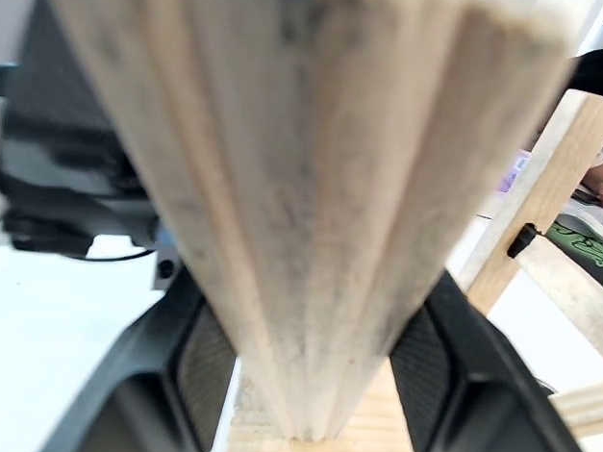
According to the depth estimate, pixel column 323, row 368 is 0.074 m from the camera.
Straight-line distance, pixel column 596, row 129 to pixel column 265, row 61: 0.226 m.
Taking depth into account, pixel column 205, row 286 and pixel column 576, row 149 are 0.229 m apart.
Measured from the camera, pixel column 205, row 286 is 0.060 m away.
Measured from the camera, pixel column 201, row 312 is 0.060 m away.
